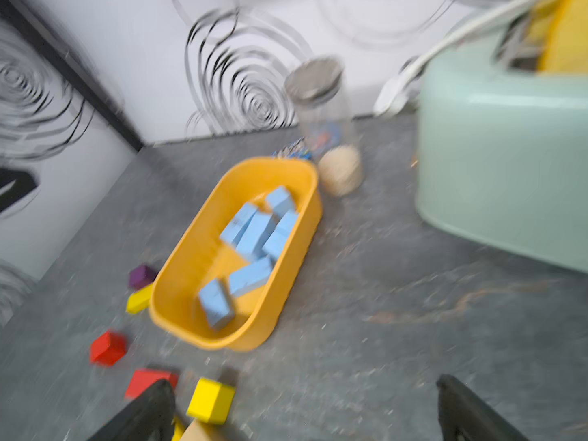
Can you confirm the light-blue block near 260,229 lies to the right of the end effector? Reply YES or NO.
NO
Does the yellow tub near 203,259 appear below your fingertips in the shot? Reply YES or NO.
NO
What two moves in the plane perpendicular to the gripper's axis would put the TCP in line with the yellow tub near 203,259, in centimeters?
left: 15.1, then down: 12.0
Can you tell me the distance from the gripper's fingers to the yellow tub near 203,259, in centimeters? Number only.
33.9
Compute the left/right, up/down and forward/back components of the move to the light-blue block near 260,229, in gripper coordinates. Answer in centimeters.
left: 6.3, then down: 7.2, then forward: 27.4
